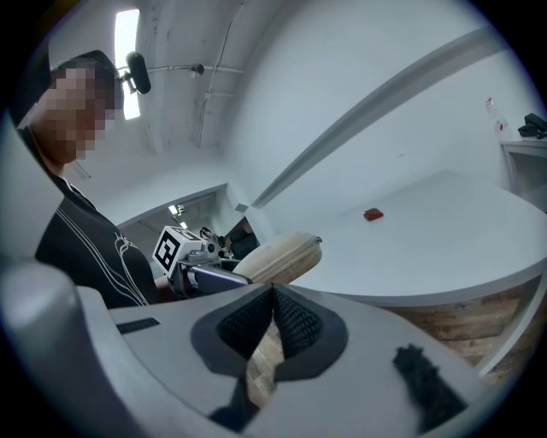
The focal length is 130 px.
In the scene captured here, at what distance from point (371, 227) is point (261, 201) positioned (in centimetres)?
194.1

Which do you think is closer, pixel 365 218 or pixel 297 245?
pixel 297 245

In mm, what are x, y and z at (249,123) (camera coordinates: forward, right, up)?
(1564, -354, 1317)

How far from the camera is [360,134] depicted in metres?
0.872

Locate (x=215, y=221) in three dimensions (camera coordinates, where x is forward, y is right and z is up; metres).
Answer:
(5.016, -2.398, -0.186)

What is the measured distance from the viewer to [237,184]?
2.399m

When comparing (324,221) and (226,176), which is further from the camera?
(226,176)

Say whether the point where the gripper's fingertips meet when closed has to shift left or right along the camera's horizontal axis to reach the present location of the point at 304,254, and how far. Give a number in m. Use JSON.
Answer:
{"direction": "right", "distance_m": 0.046}

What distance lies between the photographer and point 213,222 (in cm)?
498.1

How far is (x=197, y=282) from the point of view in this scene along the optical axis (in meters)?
0.155

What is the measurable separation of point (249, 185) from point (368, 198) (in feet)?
5.809

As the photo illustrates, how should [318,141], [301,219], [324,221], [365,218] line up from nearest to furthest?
1. [365,218]
2. [318,141]
3. [324,221]
4. [301,219]

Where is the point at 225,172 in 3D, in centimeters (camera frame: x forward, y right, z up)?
(234.3, -95.4, 87.5)

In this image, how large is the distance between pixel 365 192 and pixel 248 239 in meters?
1.451

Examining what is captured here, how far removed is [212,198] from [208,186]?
2.514m

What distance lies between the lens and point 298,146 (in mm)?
1204

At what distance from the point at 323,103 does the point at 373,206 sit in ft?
3.111

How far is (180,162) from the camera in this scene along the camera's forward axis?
1.959 meters

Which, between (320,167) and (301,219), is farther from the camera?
(301,219)

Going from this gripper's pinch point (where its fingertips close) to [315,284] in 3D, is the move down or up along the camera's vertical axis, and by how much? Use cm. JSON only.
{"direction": "down", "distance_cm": 17.8}

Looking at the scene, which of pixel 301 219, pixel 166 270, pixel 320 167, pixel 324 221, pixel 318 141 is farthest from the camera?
pixel 301 219

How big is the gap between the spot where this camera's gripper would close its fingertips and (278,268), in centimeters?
5.0

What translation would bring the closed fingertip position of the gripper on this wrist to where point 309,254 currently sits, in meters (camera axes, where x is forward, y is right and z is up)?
(0.056, 0.053, 0.005)

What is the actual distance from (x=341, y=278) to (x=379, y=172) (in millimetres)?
1028

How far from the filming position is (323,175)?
129.5 cm

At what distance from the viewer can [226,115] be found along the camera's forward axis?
71.73 inches

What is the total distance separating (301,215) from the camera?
176.1cm
